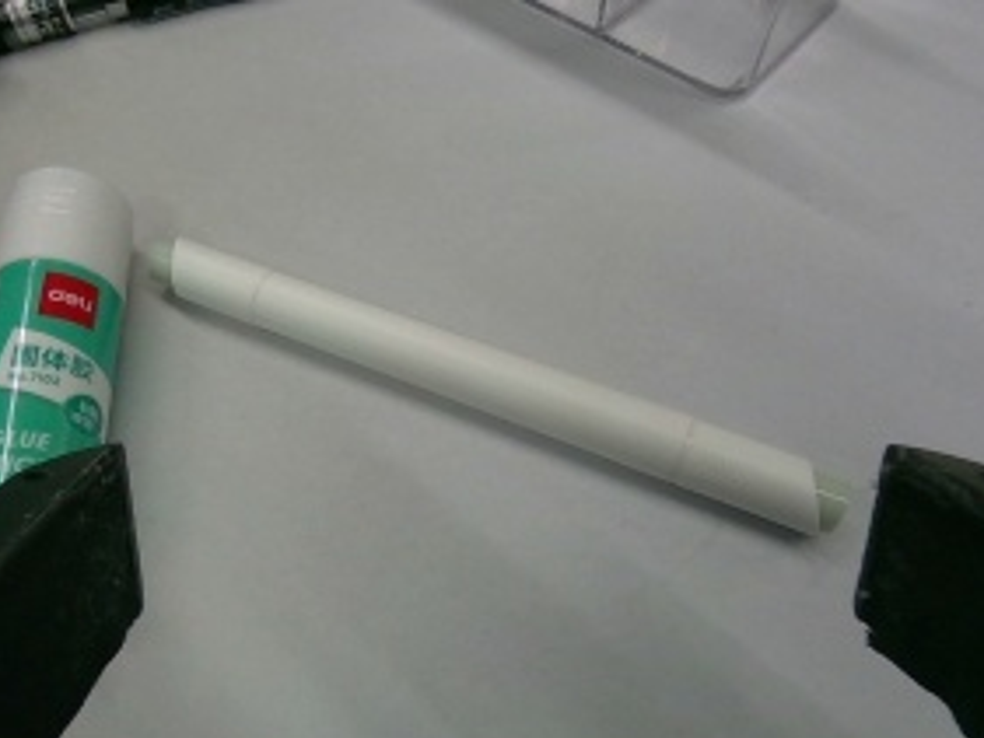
Query: If this photo were flipped horizontally, which side of the glue stick near (36, 410) would the white pen near (712, 463) appear on, right or left?
Result: Left
Query: If a scanner read the photo column by column starting from the left, which would it reach first: the glue stick near (36, 410) or the white pen near (712, 463)?
Result: The glue stick
